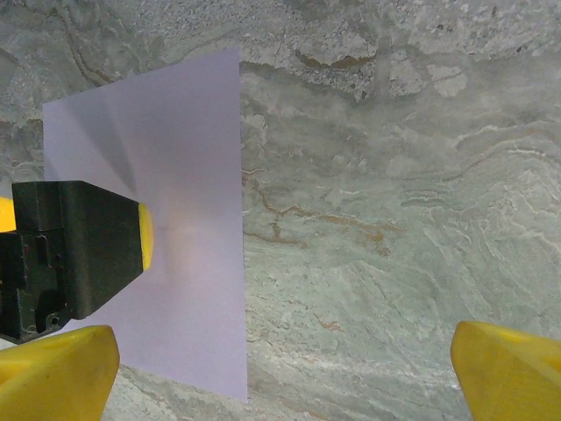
In the left-right direction, how far is the paper @ column 152, row 138 from the fingers?
I'd say 83 millimetres to the left.
Relative to the claw's center line in the wrist camera, how far up or down is the paper @ column 152, row 138?
That's 21 millimetres up, gripper frame.
Camera distance of the paper @ column 152, row 138?
219 millimetres from the camera.
